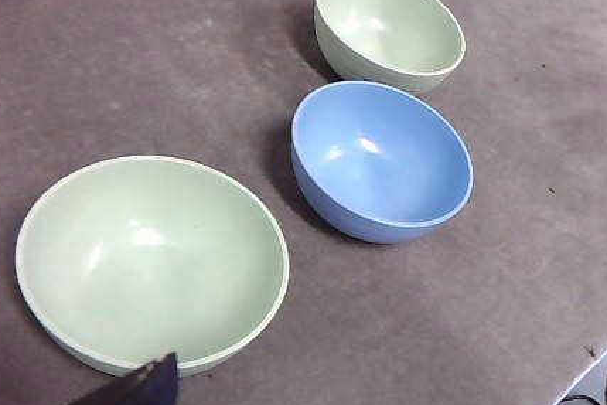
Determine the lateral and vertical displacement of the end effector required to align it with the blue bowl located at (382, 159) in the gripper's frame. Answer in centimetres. 1.1 centimetres left; 4.7 centimetres down.
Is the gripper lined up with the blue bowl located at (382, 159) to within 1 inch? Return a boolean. False
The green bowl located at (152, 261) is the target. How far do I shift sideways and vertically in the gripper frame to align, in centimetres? 15.1 centimetres left; 7.8 centimetres down.
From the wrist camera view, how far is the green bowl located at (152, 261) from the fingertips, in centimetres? ~30.5 centimetres.
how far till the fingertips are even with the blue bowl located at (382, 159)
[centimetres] ~40.0 centimetres.
